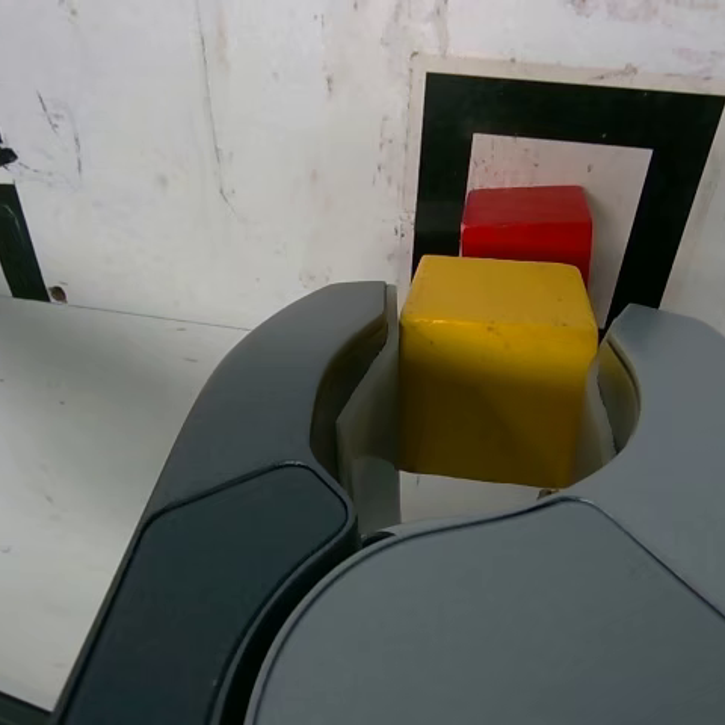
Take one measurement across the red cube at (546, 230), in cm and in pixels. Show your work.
True span ≈ 3.9 cm
Endpoints: (462, 221), (592, 235)
Span in pixels = √((592 - 462)² + (235 - 221)²) = 131 px
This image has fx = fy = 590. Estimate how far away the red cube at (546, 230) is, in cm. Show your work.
Distance = focal length · true span / span in pixels = 590 · 3.9 / 131 = 17.6 cm
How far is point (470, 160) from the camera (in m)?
0.21
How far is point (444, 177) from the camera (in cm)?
21.3
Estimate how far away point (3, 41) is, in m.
0.21
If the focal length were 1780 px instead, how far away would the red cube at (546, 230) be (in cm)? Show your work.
Distance = focal length · true span / span in pixels = 1780 · 3.9 / 131 = 53.0 cm
